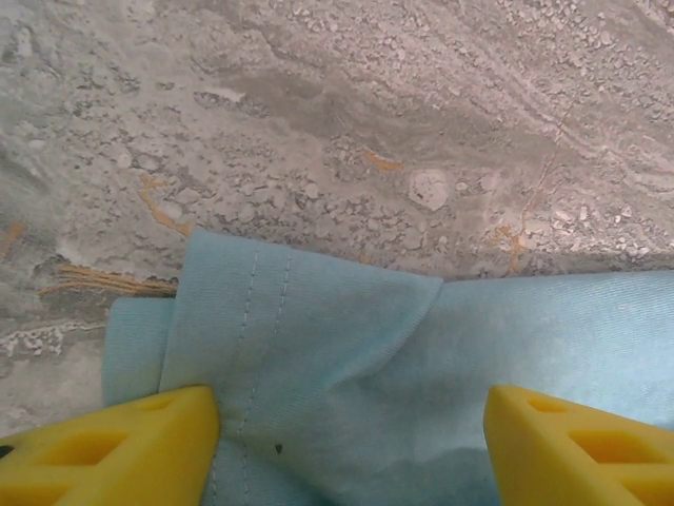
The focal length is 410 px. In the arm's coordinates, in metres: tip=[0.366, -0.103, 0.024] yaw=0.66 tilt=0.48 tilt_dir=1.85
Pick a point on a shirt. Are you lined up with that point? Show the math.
Shirt: pixel (348, 358)
Where the gripper would land: (345, 405)
Gap right in the image ~ 0.001 m
Gap up in the image ~ 0.011 m
Image right, in the arm's axes = (cos(yaw), sin(yaw)) = (cos(0.66), sin(0.66)) = (0.790, 0.613)
Image up, in the arm's axes = (-sin(yaw), cos(yaw)) = (-0.613, 0.790)
Move = gap right * image right + gap up * image up = 0.001 * (0.790, 0.613) + 0.011 * (-0.613, 0.790) = (-0.006, 0.009) m
Target = tip + move = (0.366, -0.103) + (-0.006, 0.009) = (0.360, -0.094) m
Distance to move = sqrt((-0.006)**2 + 0.009**2) = 0.011 m
Lined up (within 0.02 m)? 0.011 < 0.02, so yes
